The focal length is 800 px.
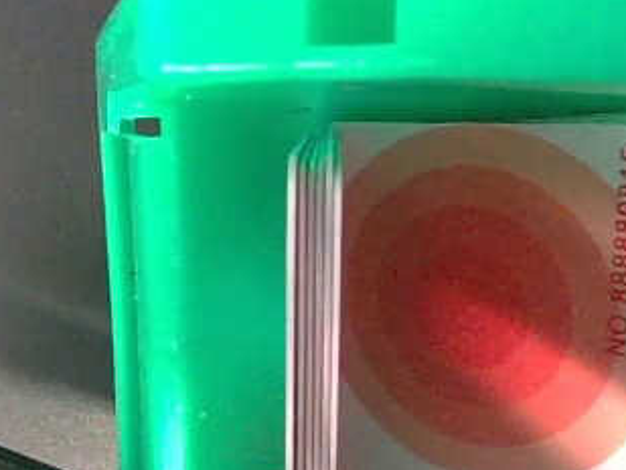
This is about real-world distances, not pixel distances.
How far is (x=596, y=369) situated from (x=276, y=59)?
0.084m

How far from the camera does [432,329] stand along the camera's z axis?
13.6 cm

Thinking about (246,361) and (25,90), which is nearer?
(246,361)

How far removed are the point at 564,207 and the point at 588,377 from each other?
0.026 metres

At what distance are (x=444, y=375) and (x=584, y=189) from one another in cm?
3.7

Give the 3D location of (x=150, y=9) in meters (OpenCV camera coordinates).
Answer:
(-0.014, -0.020, 0.070)

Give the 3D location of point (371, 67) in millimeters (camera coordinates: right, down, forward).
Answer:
(4, -13, 64)

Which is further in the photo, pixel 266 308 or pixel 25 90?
pixel 25 90

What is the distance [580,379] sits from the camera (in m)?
0.128

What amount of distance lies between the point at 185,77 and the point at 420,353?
3.16 inches

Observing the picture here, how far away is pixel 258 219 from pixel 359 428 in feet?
0.177

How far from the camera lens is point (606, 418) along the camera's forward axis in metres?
0.127

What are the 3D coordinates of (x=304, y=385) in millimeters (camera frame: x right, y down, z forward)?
(-1, 20, 108)

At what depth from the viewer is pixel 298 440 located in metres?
0.109

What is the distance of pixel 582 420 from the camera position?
128 mm

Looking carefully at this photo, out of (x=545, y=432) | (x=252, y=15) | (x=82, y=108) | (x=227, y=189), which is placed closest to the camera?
(x=252, y=15)

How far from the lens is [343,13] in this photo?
2.50 inches

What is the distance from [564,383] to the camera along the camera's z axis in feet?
0.424

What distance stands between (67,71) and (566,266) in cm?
10.1

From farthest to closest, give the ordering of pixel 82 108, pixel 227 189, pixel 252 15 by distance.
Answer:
1. pixel 82 108
2. pixel 227 189
3. pixel 252 15

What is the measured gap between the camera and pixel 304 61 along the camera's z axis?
0.065m

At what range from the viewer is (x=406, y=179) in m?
0.134
